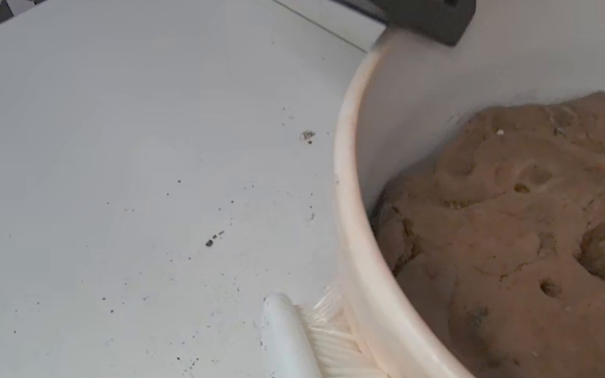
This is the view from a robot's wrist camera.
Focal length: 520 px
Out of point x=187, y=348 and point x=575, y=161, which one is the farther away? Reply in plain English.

Point x=187, y=348 is further.

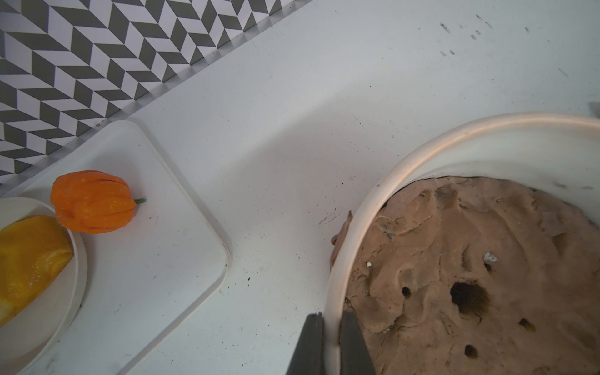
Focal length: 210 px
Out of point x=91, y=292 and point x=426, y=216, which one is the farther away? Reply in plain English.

Point x=91, y=292 is further.

